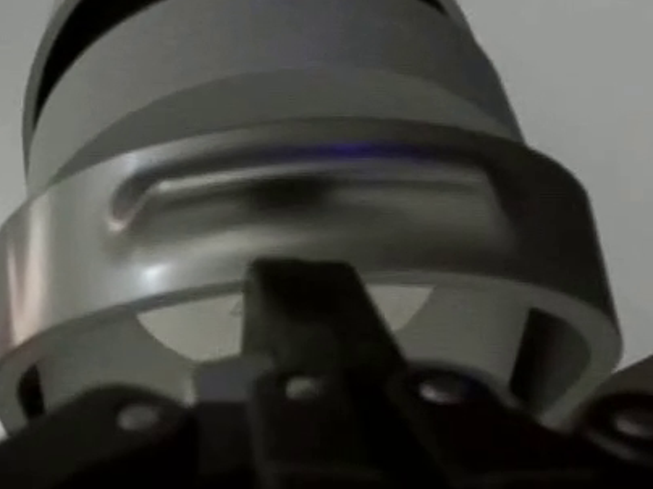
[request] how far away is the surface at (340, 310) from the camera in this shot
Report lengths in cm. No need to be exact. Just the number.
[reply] 15
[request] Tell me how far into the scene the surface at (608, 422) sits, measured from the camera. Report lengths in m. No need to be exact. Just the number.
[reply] 0.13
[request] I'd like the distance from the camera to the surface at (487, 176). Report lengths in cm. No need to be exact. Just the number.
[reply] 19
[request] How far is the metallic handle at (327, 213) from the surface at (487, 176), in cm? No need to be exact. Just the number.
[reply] 3
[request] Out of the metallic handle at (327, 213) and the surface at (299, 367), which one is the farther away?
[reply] metallic handle at (327, 213)
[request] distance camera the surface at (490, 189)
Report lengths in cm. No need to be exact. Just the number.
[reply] 19
